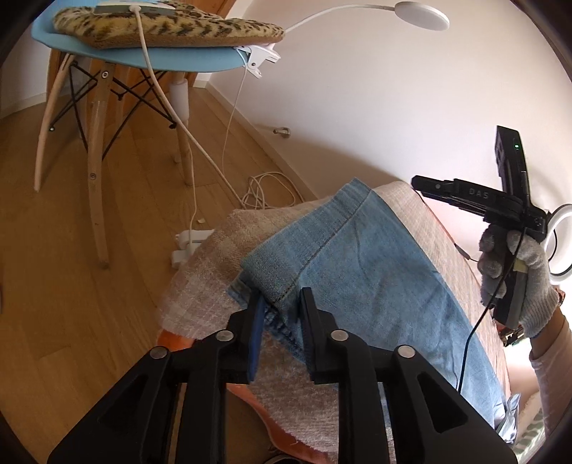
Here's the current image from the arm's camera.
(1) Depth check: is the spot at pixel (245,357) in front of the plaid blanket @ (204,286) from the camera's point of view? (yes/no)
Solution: yes
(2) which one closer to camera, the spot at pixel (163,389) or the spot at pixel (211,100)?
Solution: spot at pixel (163,389)
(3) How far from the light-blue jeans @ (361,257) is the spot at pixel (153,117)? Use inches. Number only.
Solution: 36.2
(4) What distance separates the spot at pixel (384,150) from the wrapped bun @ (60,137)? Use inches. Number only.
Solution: can't see any wrapped bun
